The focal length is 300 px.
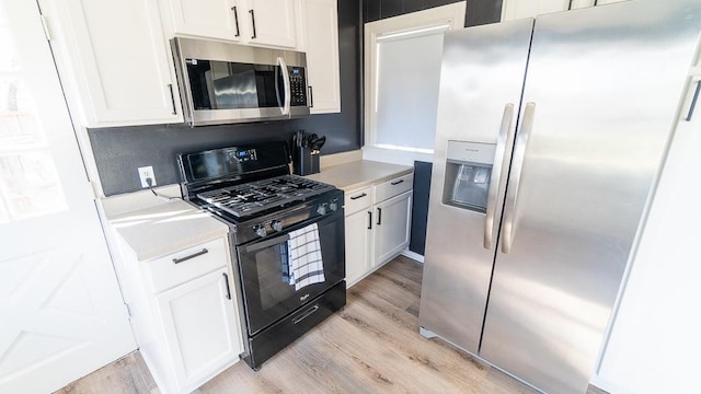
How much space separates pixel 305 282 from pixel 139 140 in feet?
4.15

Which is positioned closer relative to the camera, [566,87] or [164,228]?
[566,87]

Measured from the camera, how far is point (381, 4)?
2619mm

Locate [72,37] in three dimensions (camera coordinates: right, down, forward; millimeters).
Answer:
(-1169, -671, 1273)

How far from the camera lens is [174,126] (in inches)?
71.9

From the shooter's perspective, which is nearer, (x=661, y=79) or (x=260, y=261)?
(x=661, y=79)

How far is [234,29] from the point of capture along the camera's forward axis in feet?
5.55

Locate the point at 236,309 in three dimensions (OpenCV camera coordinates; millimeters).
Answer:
(-621, 609, 1641)

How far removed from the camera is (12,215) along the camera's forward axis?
56.4 inches

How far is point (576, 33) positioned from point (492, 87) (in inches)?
13.2

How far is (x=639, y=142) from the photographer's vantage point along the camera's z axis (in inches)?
44.1

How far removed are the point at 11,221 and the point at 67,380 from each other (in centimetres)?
95

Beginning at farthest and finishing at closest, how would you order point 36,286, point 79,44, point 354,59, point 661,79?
point 354,59, point 36,286, point 79,44, point 661,79

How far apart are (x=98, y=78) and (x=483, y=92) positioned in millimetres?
1750

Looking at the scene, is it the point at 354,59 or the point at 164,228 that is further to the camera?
the point at 354,59

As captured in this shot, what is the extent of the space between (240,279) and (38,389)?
1236mm

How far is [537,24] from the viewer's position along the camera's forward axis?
123cm

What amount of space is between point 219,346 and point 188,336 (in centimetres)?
20

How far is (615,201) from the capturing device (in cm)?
121

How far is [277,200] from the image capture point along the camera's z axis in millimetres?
1729

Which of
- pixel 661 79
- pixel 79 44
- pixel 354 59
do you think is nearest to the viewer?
pixel 661 79

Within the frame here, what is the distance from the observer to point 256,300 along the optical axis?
1645mm

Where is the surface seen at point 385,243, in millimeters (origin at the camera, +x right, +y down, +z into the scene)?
(302, 408, 2648)
